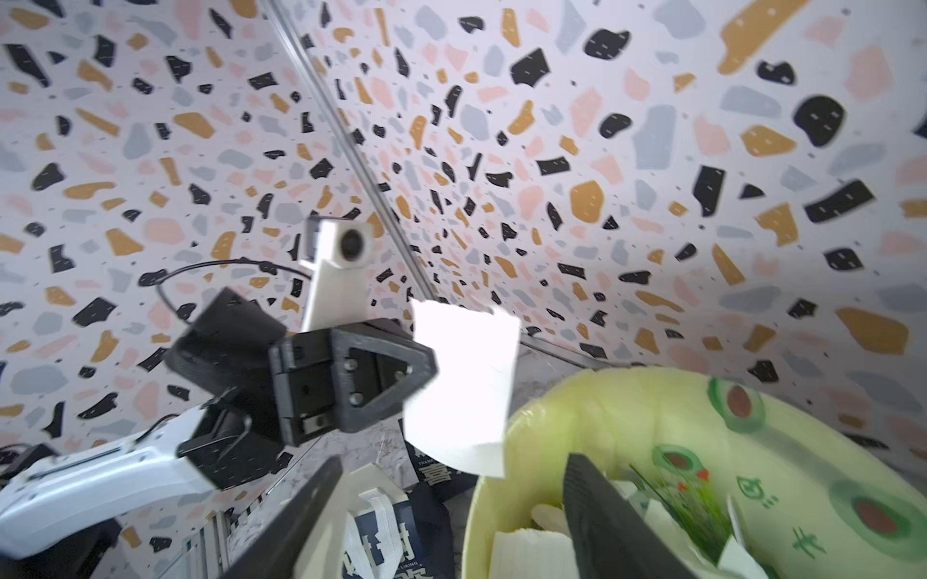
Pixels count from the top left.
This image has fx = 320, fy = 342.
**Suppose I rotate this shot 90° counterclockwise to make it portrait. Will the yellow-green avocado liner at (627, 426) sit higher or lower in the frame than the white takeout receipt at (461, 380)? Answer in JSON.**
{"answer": "higher"}

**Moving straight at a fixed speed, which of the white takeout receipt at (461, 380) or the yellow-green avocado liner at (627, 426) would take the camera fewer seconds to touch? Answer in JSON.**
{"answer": "the white takeout receipt"}

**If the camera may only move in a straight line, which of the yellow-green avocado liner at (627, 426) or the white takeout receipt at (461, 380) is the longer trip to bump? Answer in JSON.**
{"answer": "the yellow-green avocado liner"}

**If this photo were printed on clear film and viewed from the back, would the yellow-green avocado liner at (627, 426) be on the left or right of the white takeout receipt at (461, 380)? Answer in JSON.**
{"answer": "left"}

